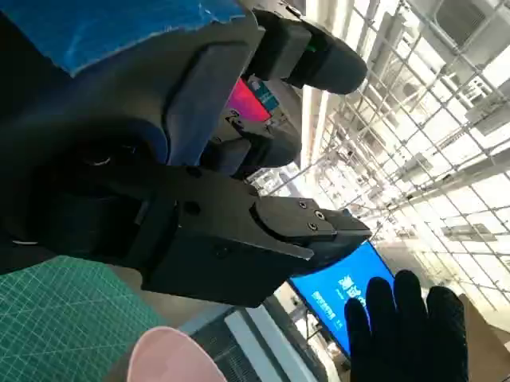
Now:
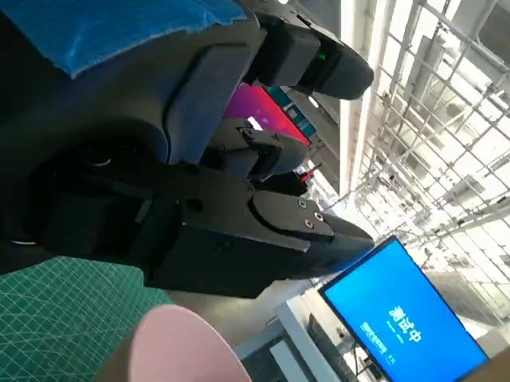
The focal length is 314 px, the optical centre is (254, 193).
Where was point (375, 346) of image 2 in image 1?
[325, 312]
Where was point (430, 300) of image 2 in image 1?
[376, 269]
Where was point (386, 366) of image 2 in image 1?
[334, 330]
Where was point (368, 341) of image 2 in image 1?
[318, 308]
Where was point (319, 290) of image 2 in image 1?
hidden
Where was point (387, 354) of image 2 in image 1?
[335, 319]
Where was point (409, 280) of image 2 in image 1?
[359, 251]
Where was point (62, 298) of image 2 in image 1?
out of view
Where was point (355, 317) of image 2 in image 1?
[307, 287]
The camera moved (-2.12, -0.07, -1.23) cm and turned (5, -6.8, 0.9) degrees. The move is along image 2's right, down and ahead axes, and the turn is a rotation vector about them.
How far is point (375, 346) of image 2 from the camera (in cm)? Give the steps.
Match in image 1: (325, 312)
Lens distortion: small
With the camera's turn undone = (325, 312) rotated by (-5, 6.8, -0.9) degrees = (371, 348)
Shift in x = 371 - 375 = -4 px, too small to triangulate
Depth by eye ≈ 108.8 cm
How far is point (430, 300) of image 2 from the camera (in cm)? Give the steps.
Match in image 1: (376, 269)
Lens distortion: small
With the camera's turn undone = (376, 269) rotated by (-5, 6.8, -0.9) degrees = (427, 302)
Shift in x = 427 - 430 = -3 px, too small to triangulate
Depth by eye ≈ 109.7 cm
